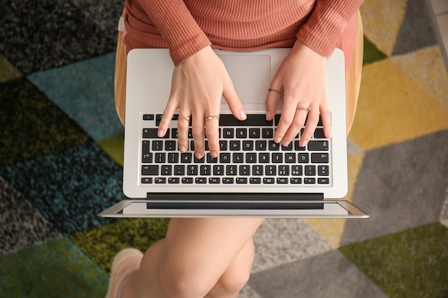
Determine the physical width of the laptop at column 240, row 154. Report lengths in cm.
32.5 centimetres
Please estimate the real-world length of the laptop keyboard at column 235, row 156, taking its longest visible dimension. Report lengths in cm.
27.6 centimetres
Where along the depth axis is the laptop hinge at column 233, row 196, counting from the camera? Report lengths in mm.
960 millimetres
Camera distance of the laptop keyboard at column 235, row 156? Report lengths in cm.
97.2 centimetres
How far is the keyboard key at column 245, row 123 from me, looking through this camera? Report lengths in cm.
97.2 centimetres
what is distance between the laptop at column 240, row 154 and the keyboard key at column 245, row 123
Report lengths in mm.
46 millimetres
